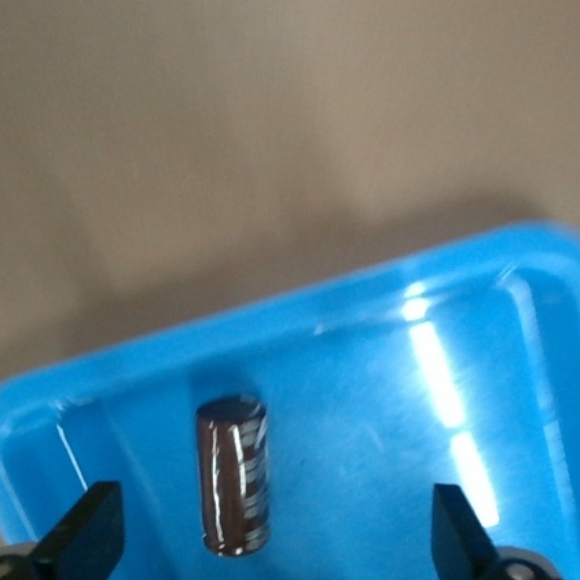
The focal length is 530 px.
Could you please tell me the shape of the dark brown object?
A cylinder

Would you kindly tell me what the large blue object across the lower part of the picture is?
It is a blue plastic tray.

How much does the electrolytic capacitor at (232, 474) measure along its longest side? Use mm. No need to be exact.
68 mm

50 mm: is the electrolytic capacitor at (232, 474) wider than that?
no

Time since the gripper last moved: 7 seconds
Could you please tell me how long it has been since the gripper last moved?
7 seconds

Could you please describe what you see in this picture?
A shiny blue plastic tray rests on a plain tan surface, with a dark brown cylindrical part lying inside it. Two black gripper fingers reach in from the bottom edge, and bright light reflects off the right side of the tray.

